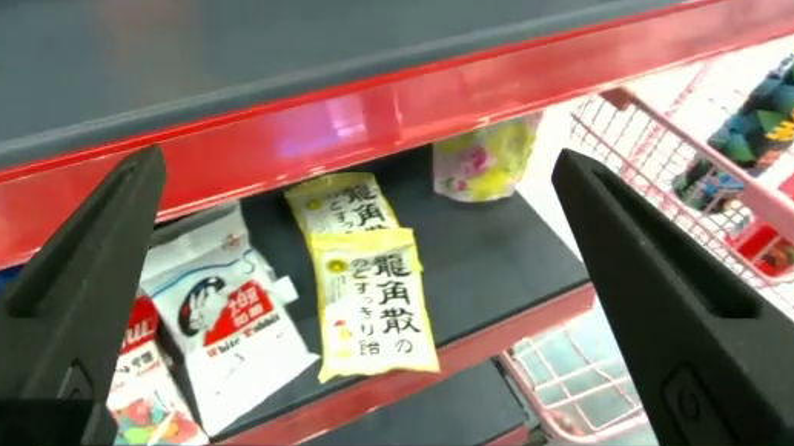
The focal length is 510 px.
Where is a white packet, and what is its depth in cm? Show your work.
Location: (208, 285)
Edges: (173, 339), (274, 287)
Span in pixels = √((274 − 173)² + (339 − 287)²) = 114 px
True span ≈ 12.4 cm
Depth = focal length × true span / span in pixels = 510 × 12.4 / 114 = 55.5 cm
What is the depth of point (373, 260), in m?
0.639
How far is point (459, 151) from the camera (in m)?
0.695
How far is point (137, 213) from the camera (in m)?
0.110
